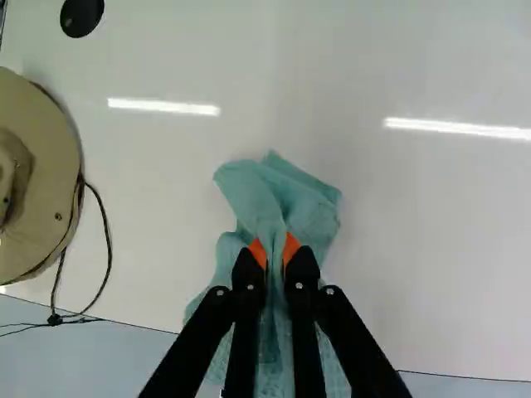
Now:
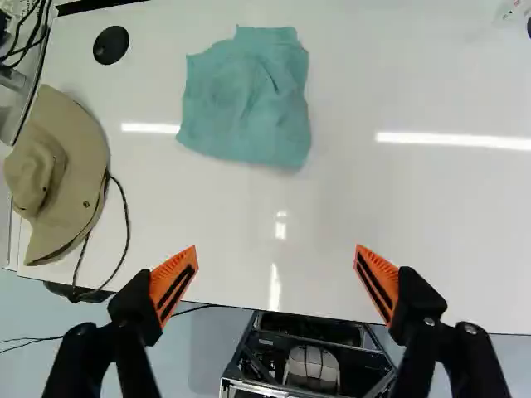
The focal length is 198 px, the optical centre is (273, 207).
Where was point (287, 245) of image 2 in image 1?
hidden
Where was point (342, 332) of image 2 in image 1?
hidden
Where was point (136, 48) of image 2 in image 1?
[112, 16]
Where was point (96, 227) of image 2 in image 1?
[73, 243]
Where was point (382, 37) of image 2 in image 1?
[439, 13]
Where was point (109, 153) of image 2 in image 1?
[82, 153]
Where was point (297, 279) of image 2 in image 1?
hidden
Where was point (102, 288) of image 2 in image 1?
[84, 312]
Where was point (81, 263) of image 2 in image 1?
[59, 282]
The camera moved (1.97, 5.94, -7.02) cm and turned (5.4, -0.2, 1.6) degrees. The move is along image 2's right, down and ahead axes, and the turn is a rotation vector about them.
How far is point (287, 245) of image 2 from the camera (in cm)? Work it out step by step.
Same point in image 1: hidden, so can't triangulate
Estimated depth: about 33.5 cm
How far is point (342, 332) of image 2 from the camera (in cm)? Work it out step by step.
Same point in image 1: hidden, so can't triangulate
Estimated depth: about 88.6 cm
